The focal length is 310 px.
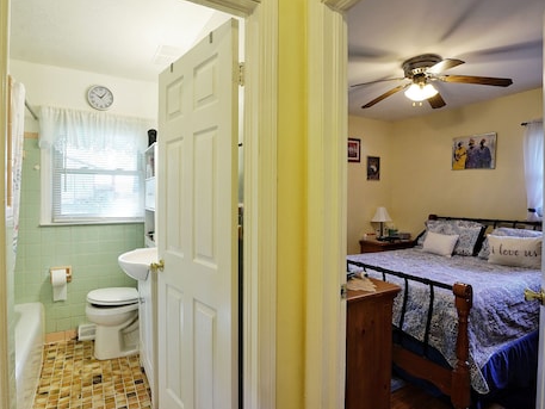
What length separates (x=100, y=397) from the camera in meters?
2.03

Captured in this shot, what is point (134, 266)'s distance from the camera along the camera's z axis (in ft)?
6.60

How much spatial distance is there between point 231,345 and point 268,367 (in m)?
0.18

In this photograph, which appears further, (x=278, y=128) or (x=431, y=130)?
(x=431, y=130)

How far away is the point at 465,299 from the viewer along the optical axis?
1.81 m

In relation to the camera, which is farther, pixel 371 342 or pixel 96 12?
pixel 96 12

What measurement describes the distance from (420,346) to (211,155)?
186 centimetres

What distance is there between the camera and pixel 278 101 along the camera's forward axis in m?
1.13

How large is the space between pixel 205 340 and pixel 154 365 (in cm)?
78

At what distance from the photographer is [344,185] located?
1165mm

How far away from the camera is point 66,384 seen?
217 cm

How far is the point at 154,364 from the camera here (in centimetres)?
193

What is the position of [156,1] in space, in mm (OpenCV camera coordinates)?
(-708, -1238, 1840)

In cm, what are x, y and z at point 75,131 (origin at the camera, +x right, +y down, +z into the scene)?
(-182, -68, 280)

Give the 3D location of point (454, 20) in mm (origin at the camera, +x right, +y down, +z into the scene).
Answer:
(1190, -1206, 2063)

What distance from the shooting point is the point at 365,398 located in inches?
60.2

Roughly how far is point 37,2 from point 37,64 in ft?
3.50

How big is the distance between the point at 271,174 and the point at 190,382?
1130mm

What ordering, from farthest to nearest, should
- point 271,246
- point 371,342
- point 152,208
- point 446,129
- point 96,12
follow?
point 446,129, point 152,208, point 96,12, point 371,342, point 271,246

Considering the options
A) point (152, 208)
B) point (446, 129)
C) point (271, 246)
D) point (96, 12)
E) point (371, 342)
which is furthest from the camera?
point (446, 129)

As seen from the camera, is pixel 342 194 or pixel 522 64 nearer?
pixel 342 194

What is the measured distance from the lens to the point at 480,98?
3.78 m

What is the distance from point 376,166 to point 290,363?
407 centimetres
